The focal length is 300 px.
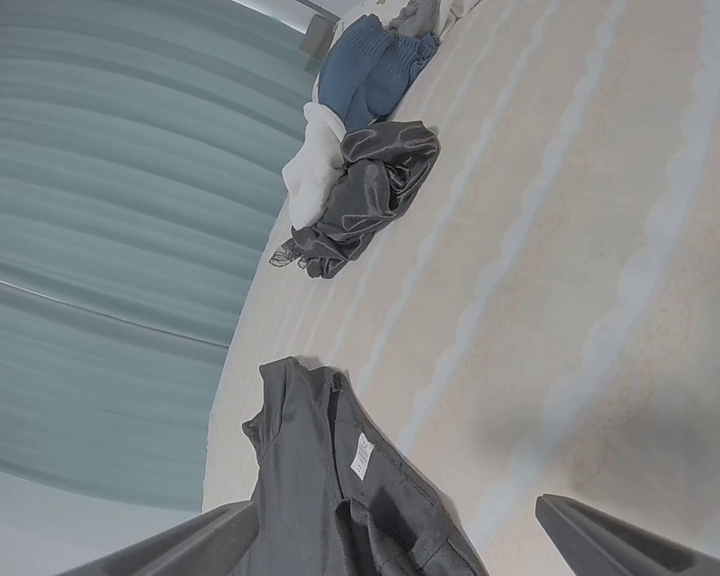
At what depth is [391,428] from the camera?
0.638ft

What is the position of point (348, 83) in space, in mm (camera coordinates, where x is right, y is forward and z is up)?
(-20, 386, 277)

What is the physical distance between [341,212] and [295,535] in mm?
349

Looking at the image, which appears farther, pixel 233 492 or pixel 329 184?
pixel 233 492

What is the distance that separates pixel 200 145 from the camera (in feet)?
4.579

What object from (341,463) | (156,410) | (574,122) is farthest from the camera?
(156,410)

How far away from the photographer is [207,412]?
1814 millimetres

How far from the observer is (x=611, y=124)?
0.125 metres

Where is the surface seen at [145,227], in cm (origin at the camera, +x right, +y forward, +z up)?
(-108.1, 140.2, 34.2)

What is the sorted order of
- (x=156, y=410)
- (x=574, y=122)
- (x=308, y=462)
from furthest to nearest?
(x=156, y=410), (x=308, y=462), (x=574, y=122)

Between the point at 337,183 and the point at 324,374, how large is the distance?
22.4 centimetres

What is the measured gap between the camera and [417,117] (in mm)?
353

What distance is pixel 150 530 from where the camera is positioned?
1614 mm

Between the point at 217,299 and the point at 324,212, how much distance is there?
4.788ft

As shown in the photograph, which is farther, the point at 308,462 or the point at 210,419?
the point at 210,419

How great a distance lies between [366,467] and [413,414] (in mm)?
63

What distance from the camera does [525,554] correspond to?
83mm

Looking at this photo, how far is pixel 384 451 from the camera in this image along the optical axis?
18.8 centimetres

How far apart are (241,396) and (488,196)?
75.5 centimetres

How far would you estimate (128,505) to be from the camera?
168.5 centimetres

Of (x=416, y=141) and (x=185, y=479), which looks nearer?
(x=416, y=141)

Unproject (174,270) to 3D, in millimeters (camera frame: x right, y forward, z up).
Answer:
(-982, 1517, 124)

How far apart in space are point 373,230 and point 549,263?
207mm
